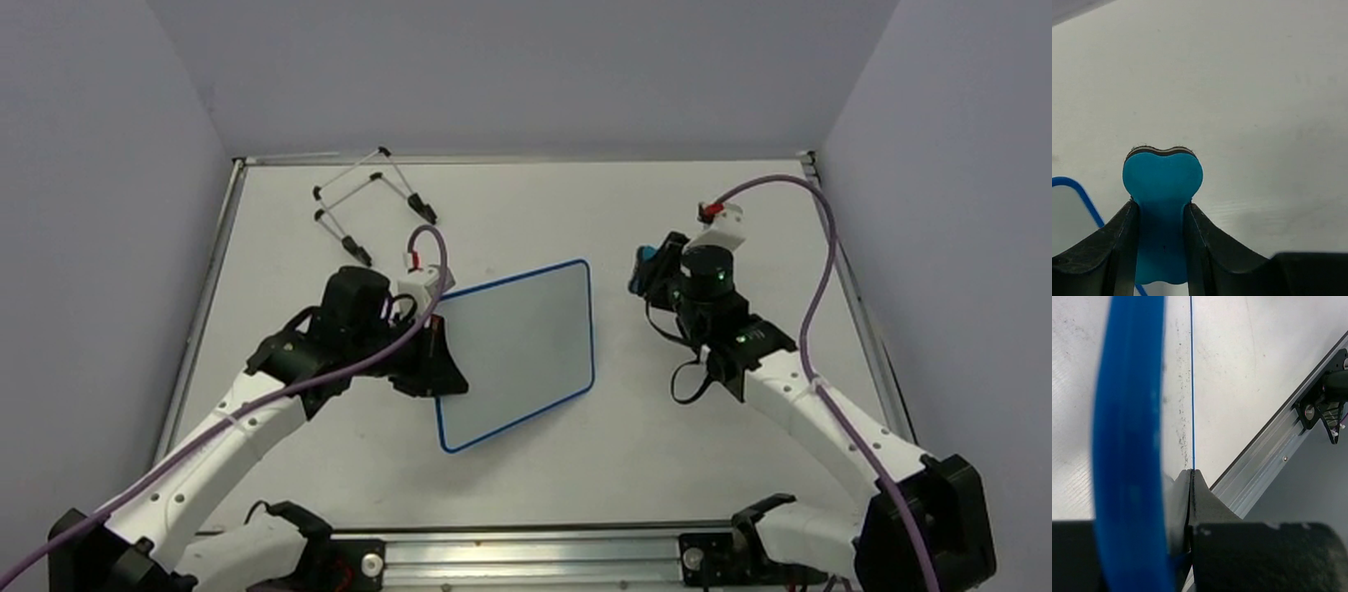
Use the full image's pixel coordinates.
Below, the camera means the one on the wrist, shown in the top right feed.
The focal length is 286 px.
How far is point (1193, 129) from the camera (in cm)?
34.5
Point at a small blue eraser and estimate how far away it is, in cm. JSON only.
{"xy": [1162, 195], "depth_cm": 13.6}
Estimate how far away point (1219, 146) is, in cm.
32.6
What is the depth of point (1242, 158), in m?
0.313
